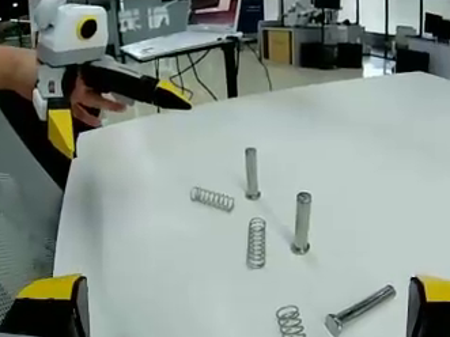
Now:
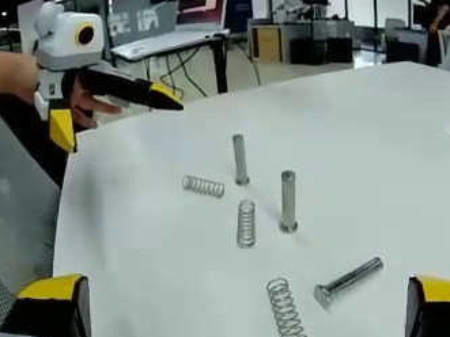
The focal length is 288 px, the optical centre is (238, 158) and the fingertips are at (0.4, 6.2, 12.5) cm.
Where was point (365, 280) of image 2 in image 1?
[377, 308]
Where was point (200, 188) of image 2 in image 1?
[209, 200]
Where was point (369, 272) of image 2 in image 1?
[381, 300]
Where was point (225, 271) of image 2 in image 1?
[232, 293]
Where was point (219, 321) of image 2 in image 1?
out of view
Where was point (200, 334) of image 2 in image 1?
out of view
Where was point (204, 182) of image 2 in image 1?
[213, 195]
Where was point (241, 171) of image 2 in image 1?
[252, 186]
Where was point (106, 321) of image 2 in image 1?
out of view
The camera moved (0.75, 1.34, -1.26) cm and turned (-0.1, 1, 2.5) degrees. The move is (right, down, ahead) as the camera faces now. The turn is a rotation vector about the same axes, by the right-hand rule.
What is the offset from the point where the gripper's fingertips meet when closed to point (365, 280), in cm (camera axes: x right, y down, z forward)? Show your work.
In image 1: (377, 308)
Lens distortion: too large to triangulate
Depth by eye ≈ 18.9 cm
Right of the camera ≈ 9.6 cm
Down from the camera ≈ 9.2 cm
From the fingertips = (right, down, depth) − fingertips = (9.6, 9.2, 18.9) − (0.4, 6.2, 12.5) = (9.2, 3.0, 6.4) cm
Between the fingers? no
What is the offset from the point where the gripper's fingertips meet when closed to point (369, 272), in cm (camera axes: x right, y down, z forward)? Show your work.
In image 1: (381, 300)
Lens distortion: too large to triangulate
Depth by eye ≈ 19.2 cm
Right of the camera ≈ 10.0 cm
Down from the camera ≈ 8.7 cm
From the fingertips = (right, down, depth) − fingertips = (10.0, 8.7, 19.2) − (0.4, 6.2, 12.5) = (9.6, 2.5, 6.7) cm
Between the fingers? no
